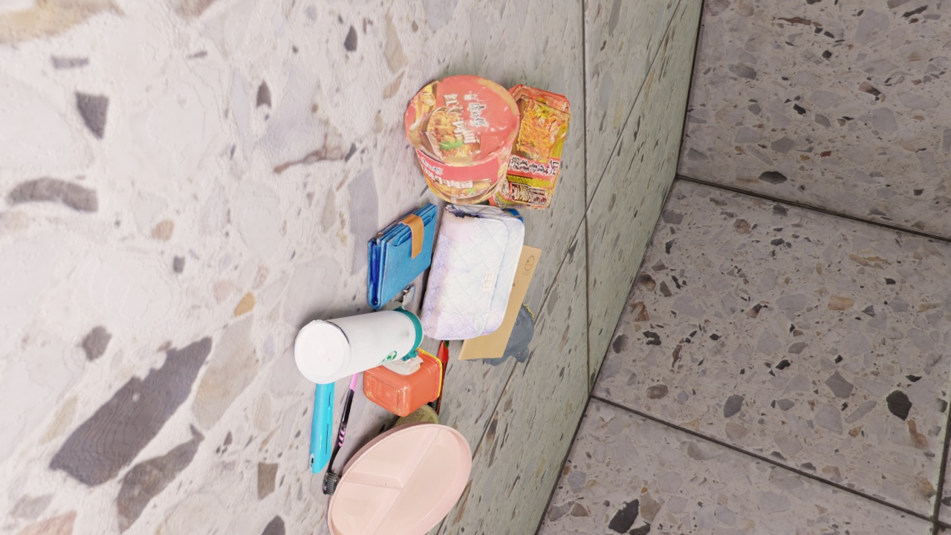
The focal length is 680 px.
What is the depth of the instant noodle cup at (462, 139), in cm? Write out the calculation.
Edges: (462, 74), (462, 204)
Actual size across the view ~ 16.2 cm
Size in pixels = 204 - 74 = 130 px
Depth = focal length * actual size / size in pixels = 680 * 16.2 / 130 = 84.7 cm
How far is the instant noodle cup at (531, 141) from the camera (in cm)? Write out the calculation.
Edges: (539, 88), (518, 208)
Actual size across the view ~ 19.1 cm
Size in pixels = sqrt((539 - 518)**2 + (208 - 88)**2) = 122 px
Depth = focal length * actual size / size in pixels = 680 * 19.1 / 122 = 106.5 cm
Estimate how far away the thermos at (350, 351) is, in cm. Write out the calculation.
Edges: (294, 356), (422, 337)
Actual size across the view ~ 15.5 cm
Size in pixels = sqrt((422 - 294)**2 + (356 - 337)**2) = 129 px
Depth = focal length * actual size / size in pixels = 680 * 15.5 / 129 = 81.7 cm
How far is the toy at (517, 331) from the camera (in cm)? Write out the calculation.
Edges: (526, 306), (486, 363)
Actual size across the view ~ 13.7 cm
Size in pixels = sqrt((526 - 486)**2 + (363 - 306)**2) = 70 px
Depth = focal length * actual size / size in pixels = 680 * 13.7 / 70 = 133.1 cm
